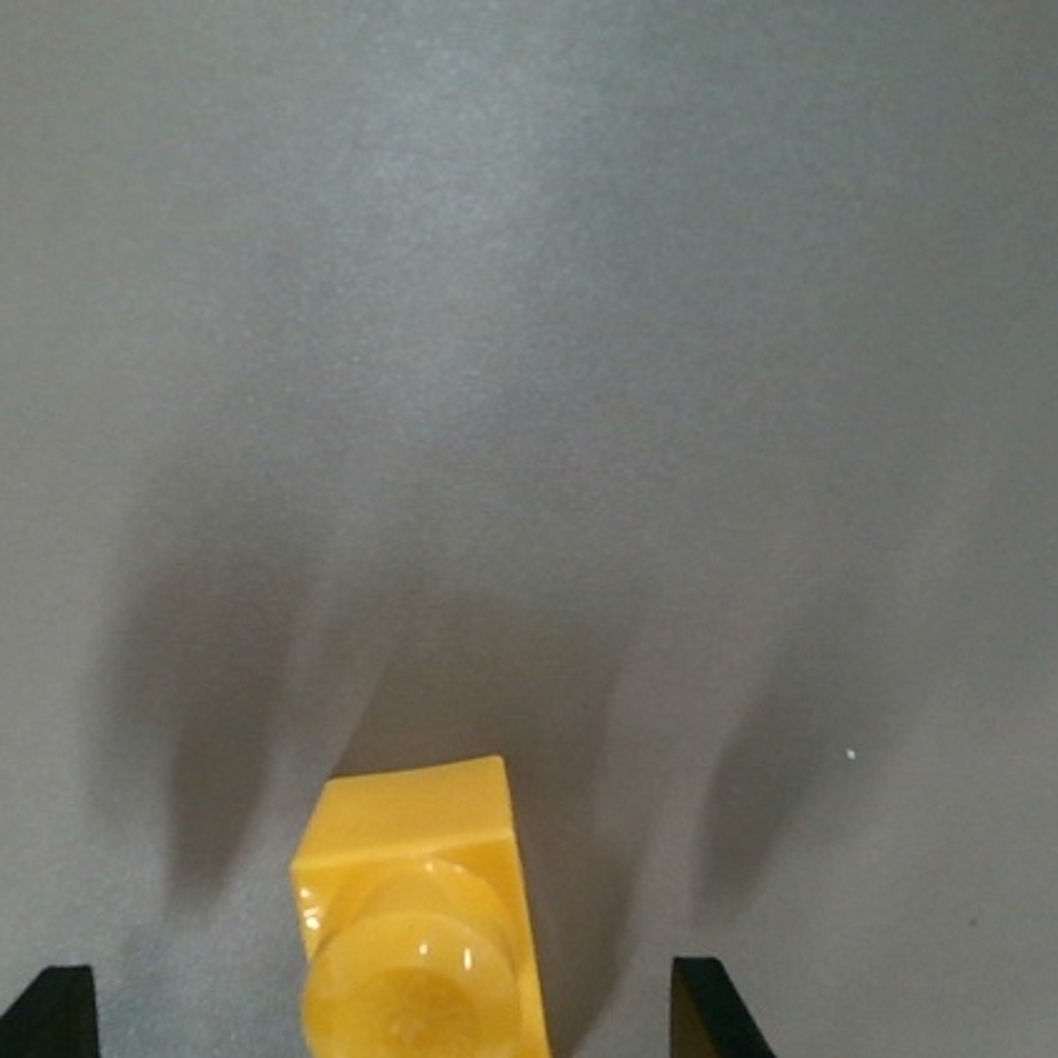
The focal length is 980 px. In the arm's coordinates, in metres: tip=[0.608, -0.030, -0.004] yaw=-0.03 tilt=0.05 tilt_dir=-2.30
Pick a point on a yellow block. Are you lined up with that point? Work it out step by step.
Yellow block: pixel (423, 993)
Going straight down, the gripper lands at: (389, 982)
Error right in the image ≈ 0.009 m
Error up in the image ≈ 0.023 m
Image right, in the arm's axes = (cos(yaw), sin(yaw)) = (cos(-0.03), sin(-0.03)) = (1.000, -0.030)
Image up, in the arm's axes = (-sin(yaw), cos(yaw)) = (0.030, 1.000)
Move = error right × image right + error up × image up = 0.009 × (1.000, -0.030) + 0.023 × (0.030, 1.000) = (0.010, 0.023) m
New position = tip + move = (0.608, -0.030) + (0.010, 0.023) = (0.618, -0.007) m
Distance to move = √(0.010² + 0.023²) = 0.025 m
Lined up (within 0.02 m)? 0.025 ≥ 0.02, so no
